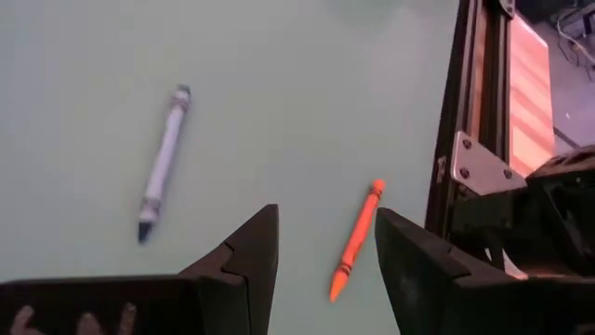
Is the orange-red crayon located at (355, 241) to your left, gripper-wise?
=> No
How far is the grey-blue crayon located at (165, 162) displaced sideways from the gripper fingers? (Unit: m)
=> 0.084m to the left
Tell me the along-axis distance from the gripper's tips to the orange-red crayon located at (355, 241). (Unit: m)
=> 0.064m
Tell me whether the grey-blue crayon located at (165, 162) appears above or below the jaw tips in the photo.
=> Above
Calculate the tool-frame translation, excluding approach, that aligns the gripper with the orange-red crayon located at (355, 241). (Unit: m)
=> 0.022m to the right, then 0.052m down
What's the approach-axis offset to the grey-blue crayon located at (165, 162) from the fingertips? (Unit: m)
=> 0.055m
